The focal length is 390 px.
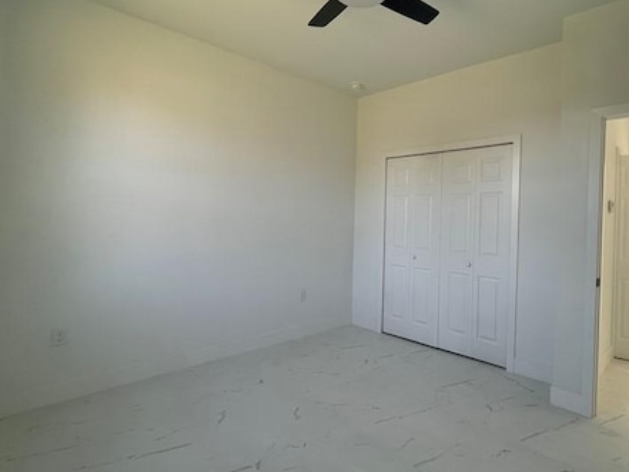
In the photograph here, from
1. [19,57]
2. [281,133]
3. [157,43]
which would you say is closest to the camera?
[19,57]

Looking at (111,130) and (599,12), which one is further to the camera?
(111,130)

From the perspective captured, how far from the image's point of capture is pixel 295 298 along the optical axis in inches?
170

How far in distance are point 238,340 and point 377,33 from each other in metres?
3.05

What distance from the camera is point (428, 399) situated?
2.84 metres

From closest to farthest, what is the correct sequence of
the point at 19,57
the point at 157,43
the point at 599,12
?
the point at 599,12, the point at 19,57, the point at 157,43

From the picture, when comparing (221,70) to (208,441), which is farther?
(221,70)

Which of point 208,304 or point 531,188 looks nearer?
point 531,188

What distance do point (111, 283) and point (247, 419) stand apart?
1493mm

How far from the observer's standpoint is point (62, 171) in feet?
9.78

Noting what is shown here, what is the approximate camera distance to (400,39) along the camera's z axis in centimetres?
307

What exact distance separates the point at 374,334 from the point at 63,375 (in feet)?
9.30

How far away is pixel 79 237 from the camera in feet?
10.1

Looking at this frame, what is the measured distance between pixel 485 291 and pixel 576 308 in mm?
1004

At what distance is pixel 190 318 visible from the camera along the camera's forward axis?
3641mm

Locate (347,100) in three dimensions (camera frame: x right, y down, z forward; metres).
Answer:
(0.43, -1.67, 4.65)

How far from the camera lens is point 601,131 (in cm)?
239

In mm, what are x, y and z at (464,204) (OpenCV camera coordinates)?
(1521, -315, 3683)

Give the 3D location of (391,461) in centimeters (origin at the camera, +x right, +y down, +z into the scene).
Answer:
(44, 125, 215)

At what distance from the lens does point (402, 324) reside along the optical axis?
4.31 m

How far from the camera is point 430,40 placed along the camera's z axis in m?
3.06

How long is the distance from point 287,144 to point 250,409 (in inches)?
101

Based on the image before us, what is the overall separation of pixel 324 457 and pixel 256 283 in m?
2.05
